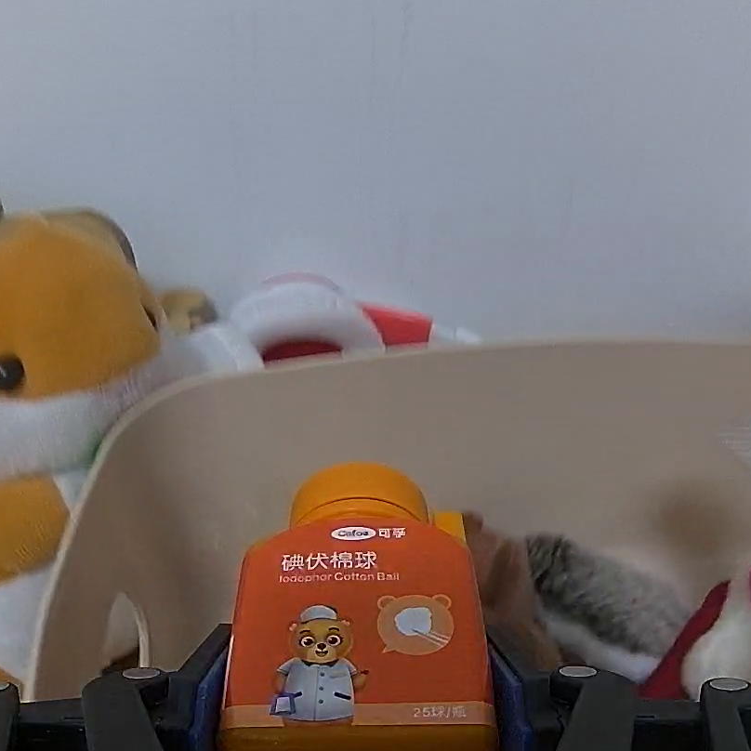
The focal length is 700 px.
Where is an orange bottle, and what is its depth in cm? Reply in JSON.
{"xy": [360, 678], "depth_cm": 10.9}
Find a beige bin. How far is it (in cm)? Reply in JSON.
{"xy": [592, 442], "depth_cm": 25.8}
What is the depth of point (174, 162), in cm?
34.2
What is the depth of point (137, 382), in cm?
20.9
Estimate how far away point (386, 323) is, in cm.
39.6
